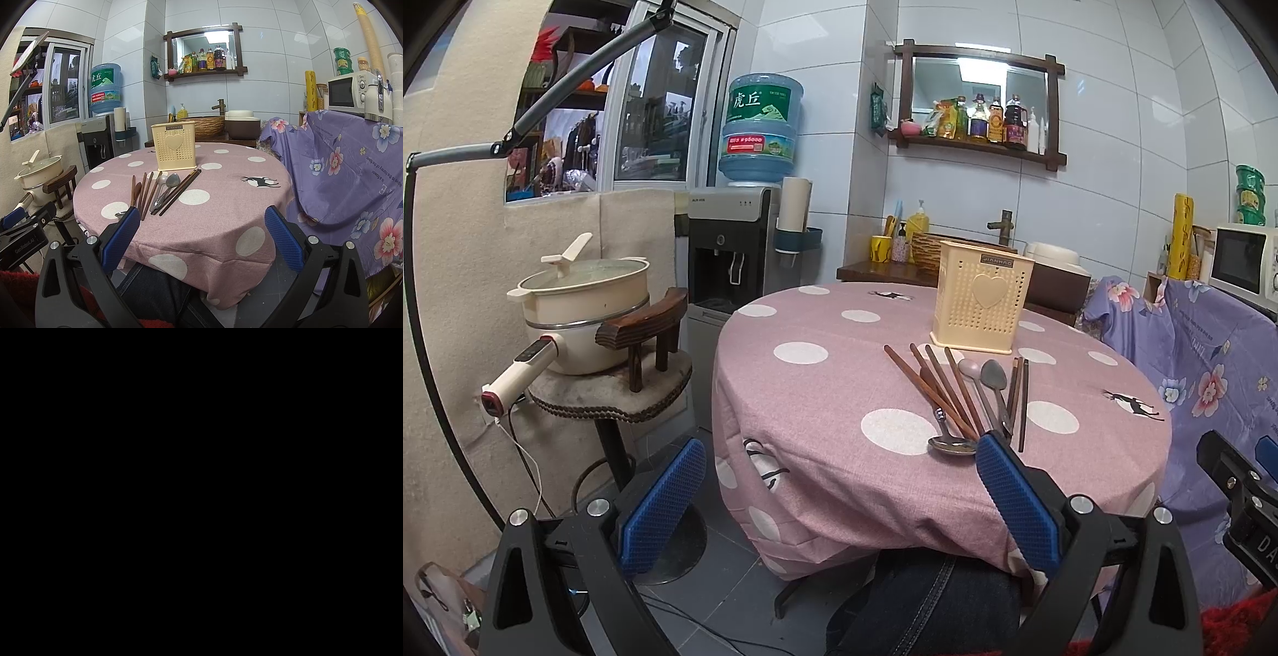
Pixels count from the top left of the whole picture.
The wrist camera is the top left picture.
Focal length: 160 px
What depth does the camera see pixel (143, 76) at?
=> 39.8 inches
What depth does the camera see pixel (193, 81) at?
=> 52.4 inches
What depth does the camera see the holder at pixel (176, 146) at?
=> 19.6 inches
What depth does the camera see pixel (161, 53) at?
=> 47.5 inches
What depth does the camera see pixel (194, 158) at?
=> 20.6 inches
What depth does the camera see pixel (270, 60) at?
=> 43.4 inches
